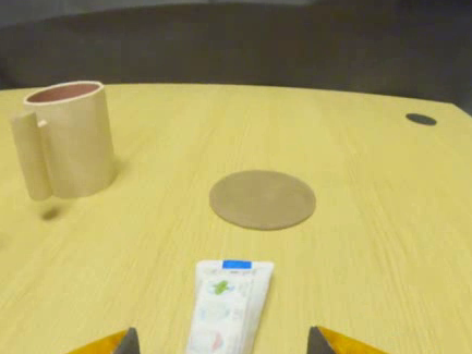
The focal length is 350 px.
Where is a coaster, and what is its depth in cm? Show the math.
Pixel: (262, 199)
Endpoints: (209, 199), (315, 199)
Span in the image = 315 - 209 = 106 px
Actual span ~ 8.9 cm
Depth = focal length * actual span / span in the image = 350 * 8.9 / 106 = 29.4 cm
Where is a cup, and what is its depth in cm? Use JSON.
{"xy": [63, 142], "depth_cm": 26.5}
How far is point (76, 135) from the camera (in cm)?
26.8
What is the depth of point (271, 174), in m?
0.327
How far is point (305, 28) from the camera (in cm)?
56.0
